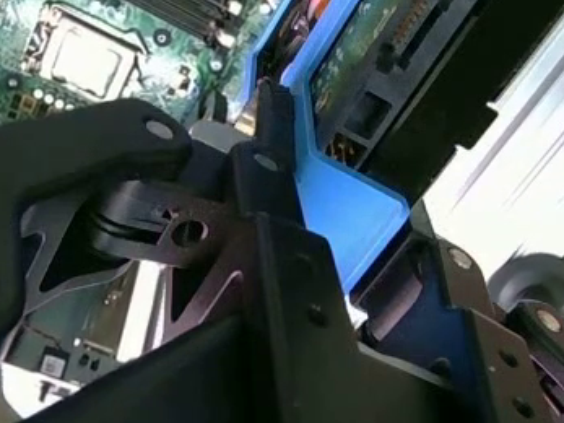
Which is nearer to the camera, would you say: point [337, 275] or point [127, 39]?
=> point [337, 275]
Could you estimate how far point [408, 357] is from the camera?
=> 11.4 centimetres
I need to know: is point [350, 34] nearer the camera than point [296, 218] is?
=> no
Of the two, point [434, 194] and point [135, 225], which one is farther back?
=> point [434, 194]
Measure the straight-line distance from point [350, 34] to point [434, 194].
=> 37.3 centimetres
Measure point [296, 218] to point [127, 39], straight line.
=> 34.0 centimetres
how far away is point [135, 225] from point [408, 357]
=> 5.2 centimetres
